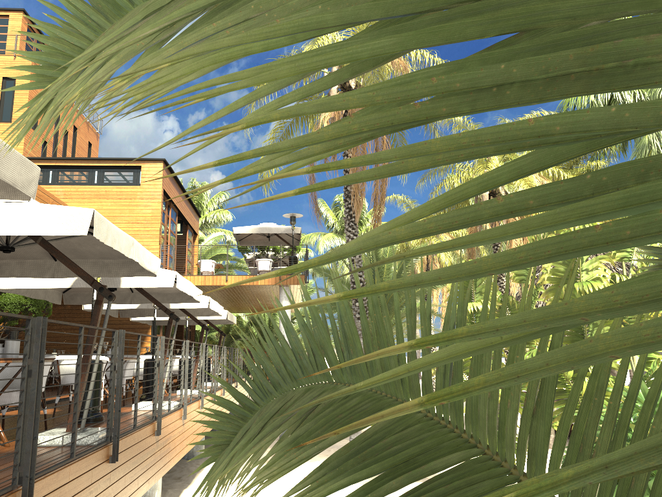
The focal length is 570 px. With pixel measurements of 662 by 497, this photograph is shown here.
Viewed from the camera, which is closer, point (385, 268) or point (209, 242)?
point (385, 268)

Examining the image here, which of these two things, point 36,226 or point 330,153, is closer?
point 330,153

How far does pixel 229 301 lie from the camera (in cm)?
2370

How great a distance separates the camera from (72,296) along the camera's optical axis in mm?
9907

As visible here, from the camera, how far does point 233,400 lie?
54.0ft

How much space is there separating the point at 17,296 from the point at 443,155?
13.4 m

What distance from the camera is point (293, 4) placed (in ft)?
1.68

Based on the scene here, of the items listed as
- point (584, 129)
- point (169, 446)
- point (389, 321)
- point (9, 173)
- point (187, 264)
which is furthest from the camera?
point (187, 264)

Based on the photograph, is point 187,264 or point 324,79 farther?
point 187,264

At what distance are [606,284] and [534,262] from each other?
251 inches

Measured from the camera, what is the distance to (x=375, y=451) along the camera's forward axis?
923 millimetres

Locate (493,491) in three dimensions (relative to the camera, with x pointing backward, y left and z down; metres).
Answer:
(-0.75, -0.21, 0.33)

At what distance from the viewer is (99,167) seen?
18.7 m

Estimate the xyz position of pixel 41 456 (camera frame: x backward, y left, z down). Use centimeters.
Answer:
(-443, 223, 169)

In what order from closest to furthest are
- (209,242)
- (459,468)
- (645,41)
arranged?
(645,41) → (459,468) → (209,242)

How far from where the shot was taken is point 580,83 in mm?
296

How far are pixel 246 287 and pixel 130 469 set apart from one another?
1314 centimetres

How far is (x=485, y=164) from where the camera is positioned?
1690cm

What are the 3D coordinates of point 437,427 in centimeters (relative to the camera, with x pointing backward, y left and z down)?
(-90, -17, 30)

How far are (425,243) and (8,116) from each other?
2091 cm

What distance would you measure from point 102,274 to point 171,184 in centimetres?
1391

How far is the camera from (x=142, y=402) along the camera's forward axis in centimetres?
848

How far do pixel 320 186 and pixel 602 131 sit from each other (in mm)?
125
